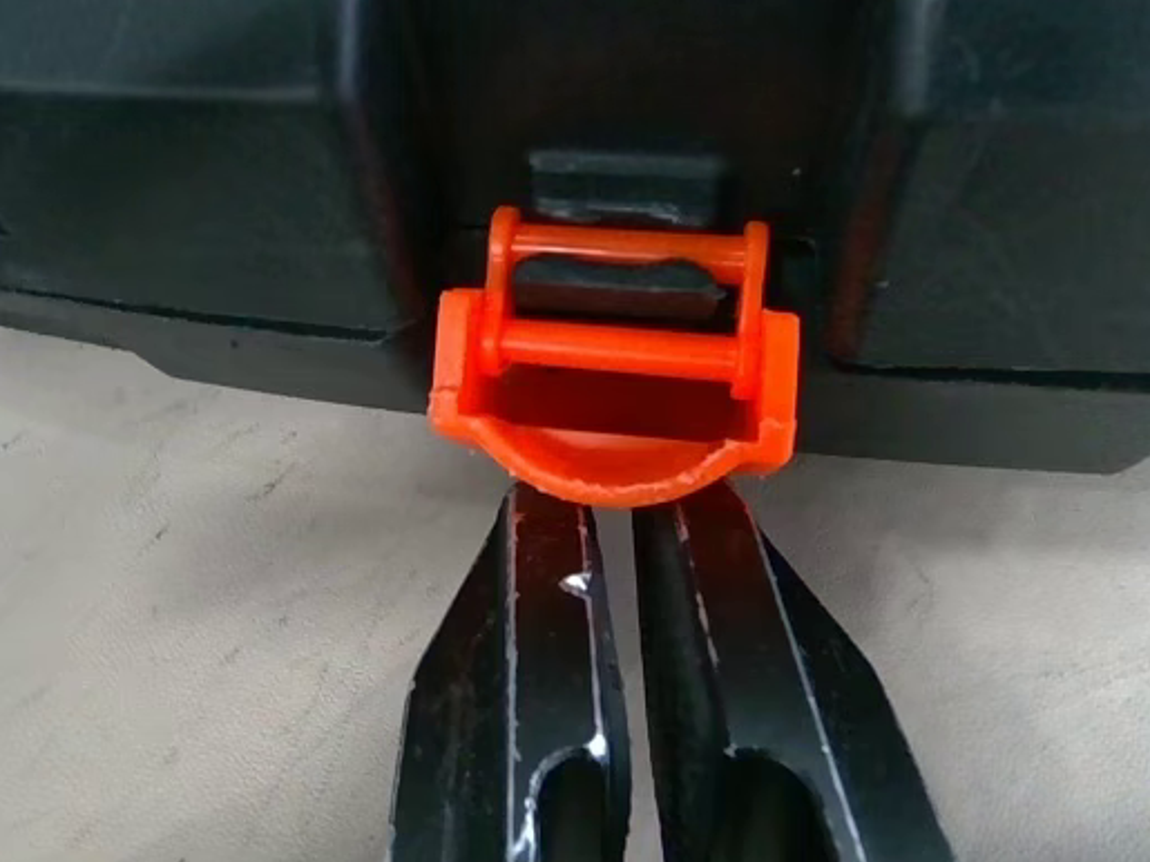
the small orange latch - width ... 0.028 m
